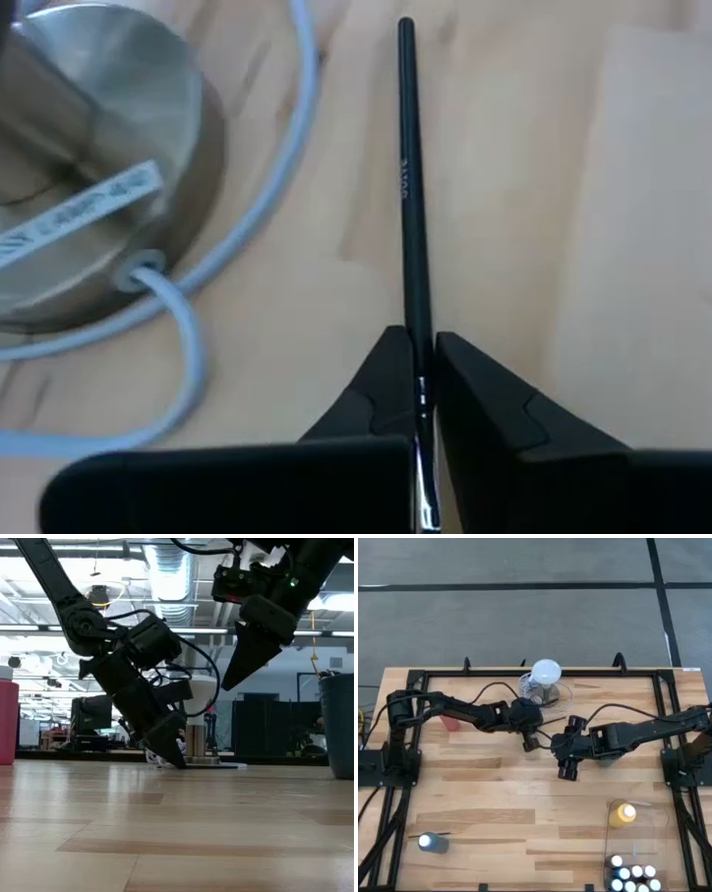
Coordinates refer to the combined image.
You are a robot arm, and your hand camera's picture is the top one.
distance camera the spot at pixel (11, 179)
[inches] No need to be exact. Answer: 4
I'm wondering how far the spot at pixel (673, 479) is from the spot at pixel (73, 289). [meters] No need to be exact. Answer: 0.10
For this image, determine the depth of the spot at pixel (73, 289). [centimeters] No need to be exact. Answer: 9
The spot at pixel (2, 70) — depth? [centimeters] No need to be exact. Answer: 10
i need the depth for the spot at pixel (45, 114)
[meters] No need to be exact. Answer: 0.10
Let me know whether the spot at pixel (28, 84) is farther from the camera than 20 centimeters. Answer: nope
